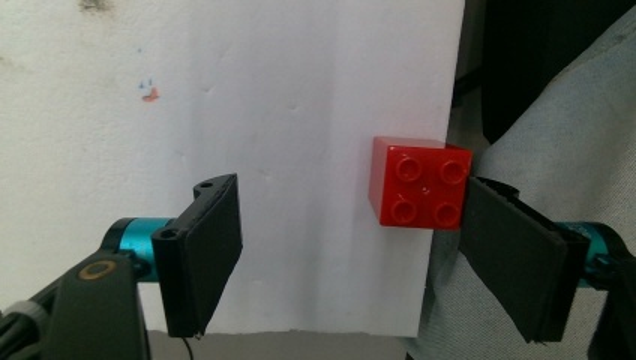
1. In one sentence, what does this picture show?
It shows an open black gripper over a white surface, with a red toy brick between its fingers, close to the right one.
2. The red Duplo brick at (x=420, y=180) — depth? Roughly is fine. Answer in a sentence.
In camera coordinates, the red Duplo brick at (x=420, y=180) has a depth of 123 millimeters.
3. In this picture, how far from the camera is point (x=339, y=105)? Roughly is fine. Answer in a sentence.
The camera is separated from point (x=339, y=105) by 157 millimeters.
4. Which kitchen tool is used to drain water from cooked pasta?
A colander
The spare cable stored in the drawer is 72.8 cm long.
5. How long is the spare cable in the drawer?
The spare cable is 72.8 cm long.
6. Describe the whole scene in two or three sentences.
Two black gripper fingers with teal parts reach in from the left and right over a white surface with a few small marks. A red toy brick with four studs sits near the right edge of the surface, next to the right finger. Grey fabric and a dark area are visible on the far right.
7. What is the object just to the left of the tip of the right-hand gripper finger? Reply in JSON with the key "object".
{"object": "red toy brick"}
